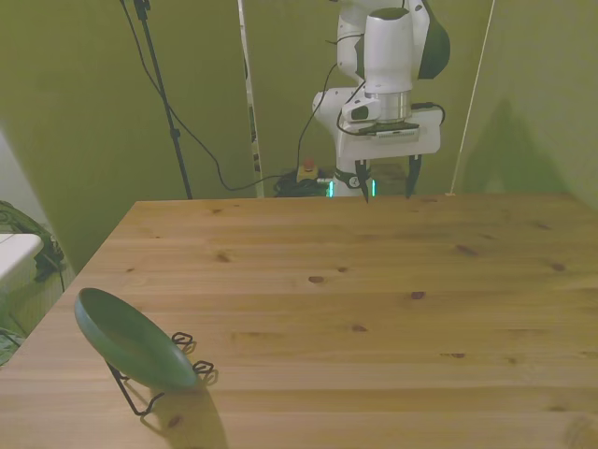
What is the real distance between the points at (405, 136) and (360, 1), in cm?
34.9
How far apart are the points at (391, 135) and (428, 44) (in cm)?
17.4
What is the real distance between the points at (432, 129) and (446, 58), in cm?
13.8
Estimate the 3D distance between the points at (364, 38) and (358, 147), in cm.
18.7
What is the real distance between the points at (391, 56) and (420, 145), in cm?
17.7
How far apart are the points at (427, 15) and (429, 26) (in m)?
0.06
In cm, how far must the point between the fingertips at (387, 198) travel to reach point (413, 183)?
6.2
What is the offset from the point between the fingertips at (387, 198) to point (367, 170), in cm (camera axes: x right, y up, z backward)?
-4.9, 5.4, 4.0
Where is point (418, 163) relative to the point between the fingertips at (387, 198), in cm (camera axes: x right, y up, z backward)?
4.9, 6.7, 5.0
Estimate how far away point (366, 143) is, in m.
0.70
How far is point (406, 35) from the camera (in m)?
0.60
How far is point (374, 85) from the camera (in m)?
0.64
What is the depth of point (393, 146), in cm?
70.1
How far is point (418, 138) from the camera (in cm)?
69.3
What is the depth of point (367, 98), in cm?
66.1
